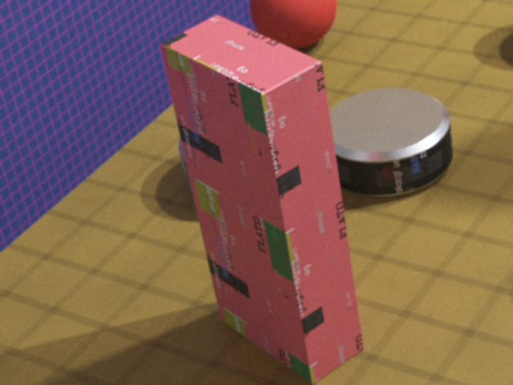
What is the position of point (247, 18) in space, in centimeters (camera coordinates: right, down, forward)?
(-0.9, -17.5, 135.7)

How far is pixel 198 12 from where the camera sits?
1286 millimetres

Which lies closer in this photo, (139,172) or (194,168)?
(194,168)

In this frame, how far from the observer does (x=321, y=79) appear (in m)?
0.649

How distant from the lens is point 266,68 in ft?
2.123

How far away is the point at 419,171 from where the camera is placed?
85.1cm

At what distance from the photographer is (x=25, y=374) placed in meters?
0.776

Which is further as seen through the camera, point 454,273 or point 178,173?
point 178,173

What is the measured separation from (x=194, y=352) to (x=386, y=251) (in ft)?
0.445

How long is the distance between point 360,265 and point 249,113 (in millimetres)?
195

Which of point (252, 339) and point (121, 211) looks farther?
point (121, 211)

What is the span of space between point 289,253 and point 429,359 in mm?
111

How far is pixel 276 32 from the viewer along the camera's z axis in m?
1.014

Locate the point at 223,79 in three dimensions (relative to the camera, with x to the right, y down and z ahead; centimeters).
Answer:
(-1.6, -5.4, 65.0)

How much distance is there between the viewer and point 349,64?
3.312 ft

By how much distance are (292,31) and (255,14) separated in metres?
0.033

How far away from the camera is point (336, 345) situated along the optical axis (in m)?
0.731
